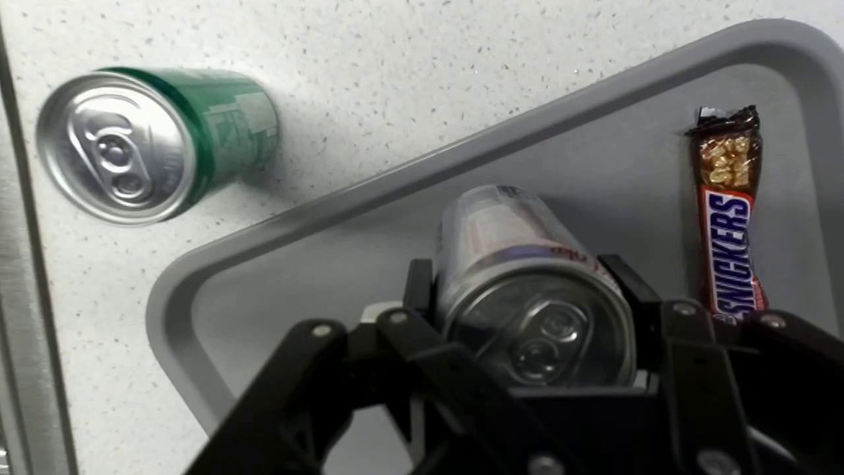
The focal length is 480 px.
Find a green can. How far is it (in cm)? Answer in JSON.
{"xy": [231, 125], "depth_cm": 19.6}
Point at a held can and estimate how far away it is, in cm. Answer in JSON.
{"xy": [508, 231], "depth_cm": 15.7}
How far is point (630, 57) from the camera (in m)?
0.255
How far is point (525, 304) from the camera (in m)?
0.133
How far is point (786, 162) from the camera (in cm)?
27.1
